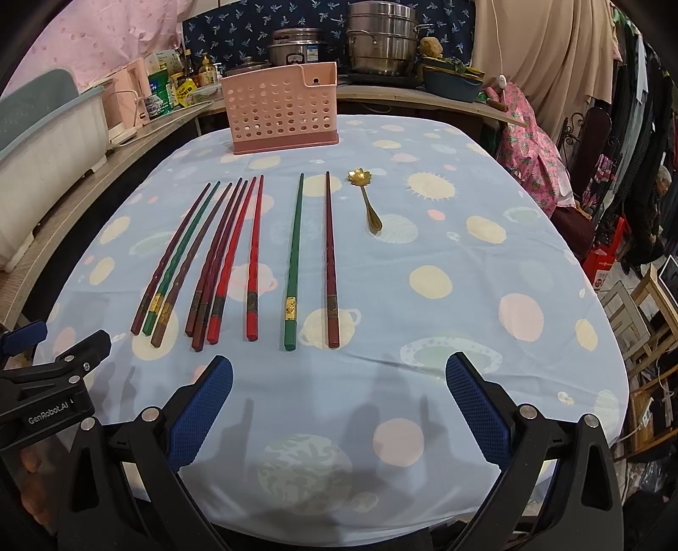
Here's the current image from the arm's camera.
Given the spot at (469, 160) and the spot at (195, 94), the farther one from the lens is the spot at (195, 94).
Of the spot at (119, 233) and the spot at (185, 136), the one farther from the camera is the spot at (185, 136).
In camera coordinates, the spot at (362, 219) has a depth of 26 cm.
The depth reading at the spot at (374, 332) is 18 cm.
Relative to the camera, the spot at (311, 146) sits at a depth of 39 cm.
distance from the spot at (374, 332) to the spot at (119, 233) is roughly 37 cm
